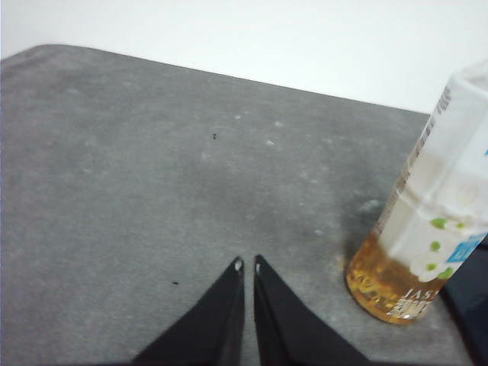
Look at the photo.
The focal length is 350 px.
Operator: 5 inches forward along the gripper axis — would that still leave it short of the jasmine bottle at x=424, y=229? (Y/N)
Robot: N
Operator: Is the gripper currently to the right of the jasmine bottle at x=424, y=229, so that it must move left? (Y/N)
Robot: N
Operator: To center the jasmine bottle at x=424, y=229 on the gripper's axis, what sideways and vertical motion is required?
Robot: right by 4.2 inches, then down by 1.2 inches
